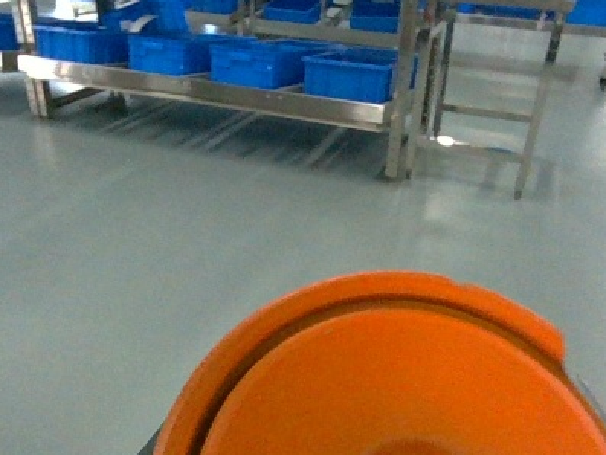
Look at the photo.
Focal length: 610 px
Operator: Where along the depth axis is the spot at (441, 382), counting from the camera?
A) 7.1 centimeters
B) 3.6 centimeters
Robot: A
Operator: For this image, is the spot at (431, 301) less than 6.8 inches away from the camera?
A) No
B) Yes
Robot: B
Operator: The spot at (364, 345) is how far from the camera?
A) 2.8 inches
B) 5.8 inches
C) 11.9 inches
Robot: A
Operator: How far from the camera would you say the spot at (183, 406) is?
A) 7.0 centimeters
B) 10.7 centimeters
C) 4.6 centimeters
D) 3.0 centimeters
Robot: A
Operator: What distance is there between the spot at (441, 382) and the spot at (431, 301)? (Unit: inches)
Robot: 0.4 inches
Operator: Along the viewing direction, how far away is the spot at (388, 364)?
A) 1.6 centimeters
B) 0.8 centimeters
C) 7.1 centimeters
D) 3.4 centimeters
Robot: C
